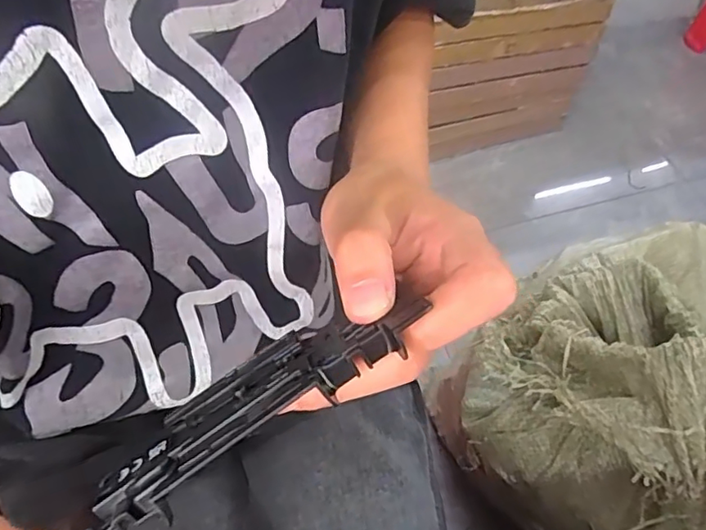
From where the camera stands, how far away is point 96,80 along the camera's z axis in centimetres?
22.2

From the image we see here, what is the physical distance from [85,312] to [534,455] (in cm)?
35.3

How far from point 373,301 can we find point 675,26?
2084 millimetres

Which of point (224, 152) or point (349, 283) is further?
point (224, 152)

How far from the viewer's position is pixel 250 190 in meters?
0.277

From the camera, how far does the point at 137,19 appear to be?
21.3 centimetres

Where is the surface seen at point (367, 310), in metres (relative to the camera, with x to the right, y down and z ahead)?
(0.005, 0.013, 0.166)

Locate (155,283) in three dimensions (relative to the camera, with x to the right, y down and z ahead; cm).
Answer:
(-10.5, 1.0, 31.0)

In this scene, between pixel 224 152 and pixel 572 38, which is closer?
pixel 224 152

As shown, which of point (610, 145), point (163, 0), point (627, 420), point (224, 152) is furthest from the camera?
point (610, 145)

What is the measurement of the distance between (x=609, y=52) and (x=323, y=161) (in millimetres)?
1783

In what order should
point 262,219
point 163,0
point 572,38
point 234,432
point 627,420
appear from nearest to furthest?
point 234,432 → point 163,0 → point 262,219 → point 627,420 → point 572,38

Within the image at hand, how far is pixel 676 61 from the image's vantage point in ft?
5.775

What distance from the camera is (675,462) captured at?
371 mm

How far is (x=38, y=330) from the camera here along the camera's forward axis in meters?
0.306

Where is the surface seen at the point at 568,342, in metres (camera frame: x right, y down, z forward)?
(0.160, 0.058, 0.417)

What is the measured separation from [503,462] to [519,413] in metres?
0.052

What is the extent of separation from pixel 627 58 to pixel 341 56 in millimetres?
1782

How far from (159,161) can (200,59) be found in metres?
0.049

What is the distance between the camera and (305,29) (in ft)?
0.763

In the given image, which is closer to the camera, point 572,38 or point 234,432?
point 234,432

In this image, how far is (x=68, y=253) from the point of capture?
28.5 centimetres

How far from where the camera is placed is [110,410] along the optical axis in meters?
0.326
